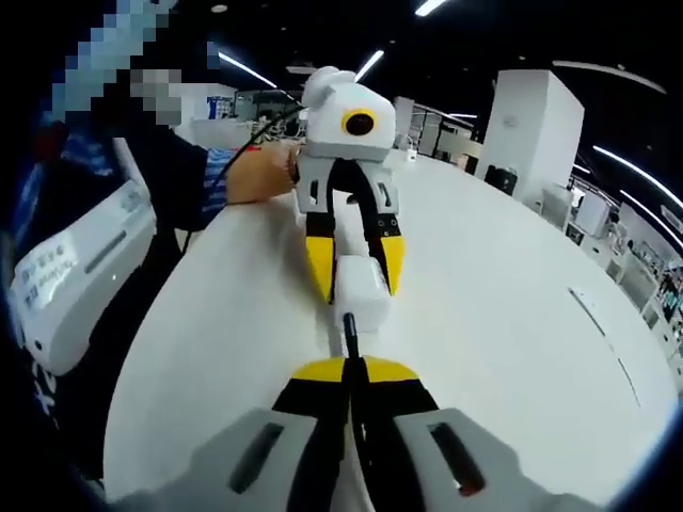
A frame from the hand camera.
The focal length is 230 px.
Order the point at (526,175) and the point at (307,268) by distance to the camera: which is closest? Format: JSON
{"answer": "point at (307,268)"}
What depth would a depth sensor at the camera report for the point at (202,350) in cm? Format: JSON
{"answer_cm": 11.1}
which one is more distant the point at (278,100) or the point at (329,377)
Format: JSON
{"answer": "point at (278,100)"}
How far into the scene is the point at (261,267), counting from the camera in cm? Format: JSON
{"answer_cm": 19.1}
